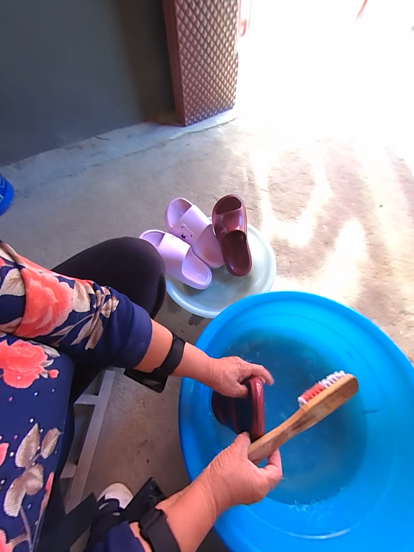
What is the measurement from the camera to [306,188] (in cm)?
90.0

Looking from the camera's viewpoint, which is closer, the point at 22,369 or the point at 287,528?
the point at 22,369

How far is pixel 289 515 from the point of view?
1.318 ft

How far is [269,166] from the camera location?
3.207ft

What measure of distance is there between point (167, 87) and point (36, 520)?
1279mm

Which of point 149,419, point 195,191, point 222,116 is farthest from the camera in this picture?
point 222,116

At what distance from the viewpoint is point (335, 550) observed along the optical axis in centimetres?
34.4

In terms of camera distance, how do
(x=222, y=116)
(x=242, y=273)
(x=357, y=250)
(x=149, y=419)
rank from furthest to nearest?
(x=222, y=116), (x=357, y=250), (x=242, y=273), (x=149, y=419)

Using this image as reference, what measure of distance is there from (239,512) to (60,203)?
41.55 inches

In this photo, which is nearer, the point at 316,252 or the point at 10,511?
the point at 10,511

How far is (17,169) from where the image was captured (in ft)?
3.05

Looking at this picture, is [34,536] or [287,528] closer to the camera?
[34,536]

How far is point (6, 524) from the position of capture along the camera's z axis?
0.16m

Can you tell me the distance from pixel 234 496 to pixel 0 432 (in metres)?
0.27

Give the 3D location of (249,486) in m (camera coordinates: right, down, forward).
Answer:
(0.053, 0.266, 0.274)

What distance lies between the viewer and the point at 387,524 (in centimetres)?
34.9

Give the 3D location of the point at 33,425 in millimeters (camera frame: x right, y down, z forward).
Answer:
(-154, 133, 192)

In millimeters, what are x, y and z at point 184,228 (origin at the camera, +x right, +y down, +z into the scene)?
(-63, -136, 622)

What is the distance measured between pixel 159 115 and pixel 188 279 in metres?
0.91

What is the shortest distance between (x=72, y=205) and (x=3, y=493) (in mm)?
884

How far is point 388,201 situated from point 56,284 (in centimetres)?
110.6

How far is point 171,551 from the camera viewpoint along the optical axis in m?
0.22

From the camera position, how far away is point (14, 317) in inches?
7.74
